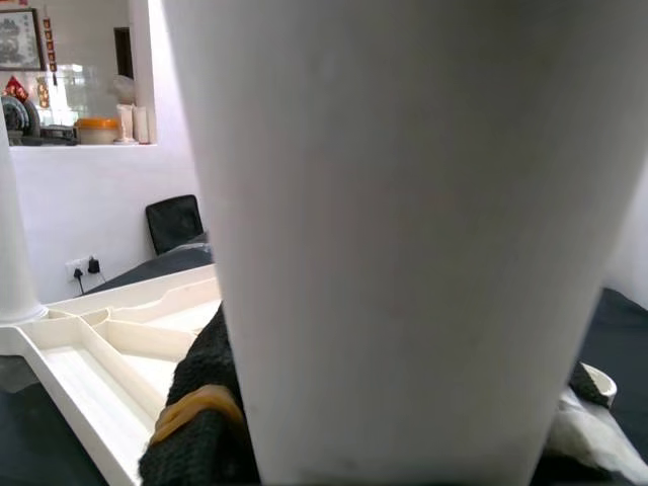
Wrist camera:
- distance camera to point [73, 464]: 284 mm.
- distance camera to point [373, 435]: 61 mm.
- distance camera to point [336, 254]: 50 mm.
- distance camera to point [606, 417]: 68 mm.
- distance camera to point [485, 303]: 51 mm.
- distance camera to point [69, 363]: 354 mm.
